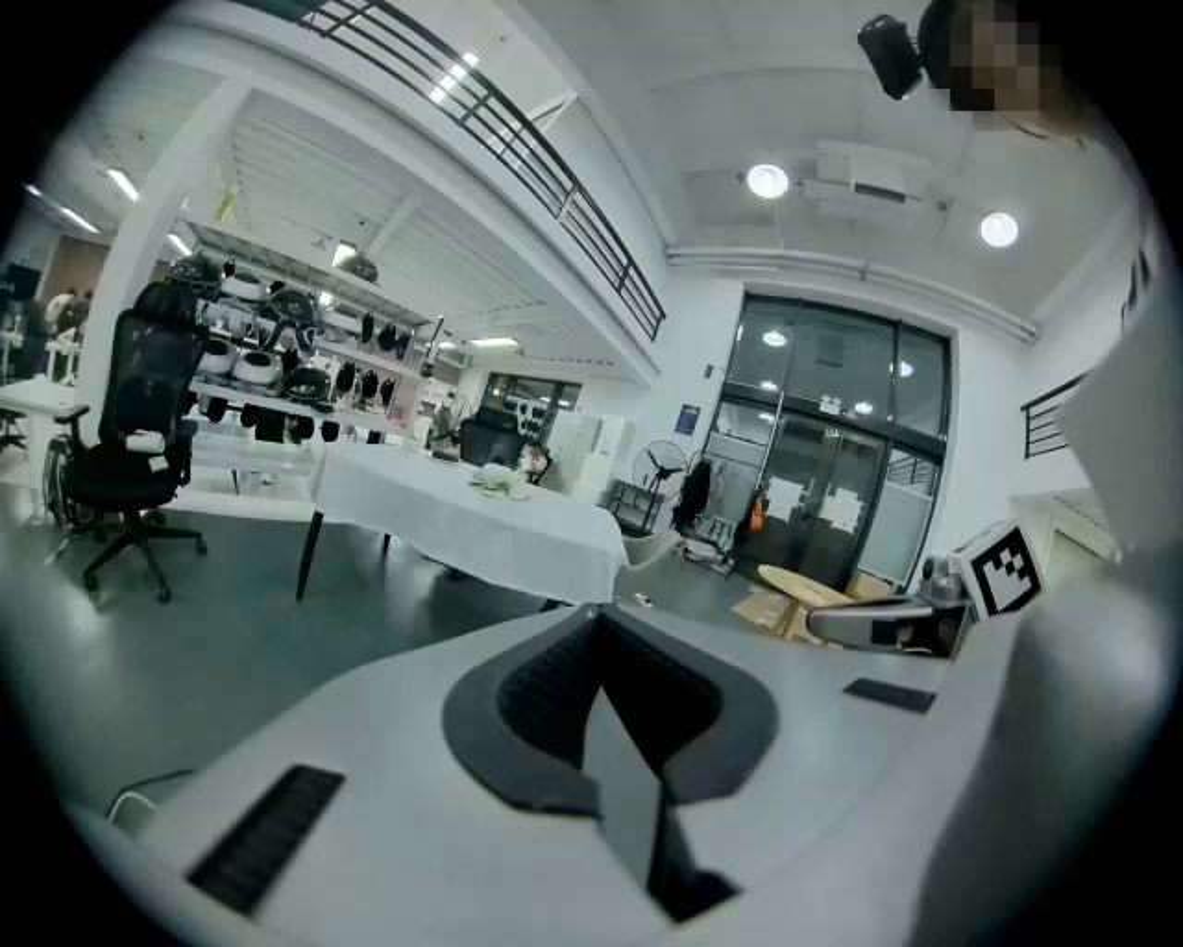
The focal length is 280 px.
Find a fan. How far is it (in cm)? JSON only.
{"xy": [658, 468], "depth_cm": 334.3}
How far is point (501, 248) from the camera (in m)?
1.829
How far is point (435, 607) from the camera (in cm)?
122.7
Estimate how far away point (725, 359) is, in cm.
384.7
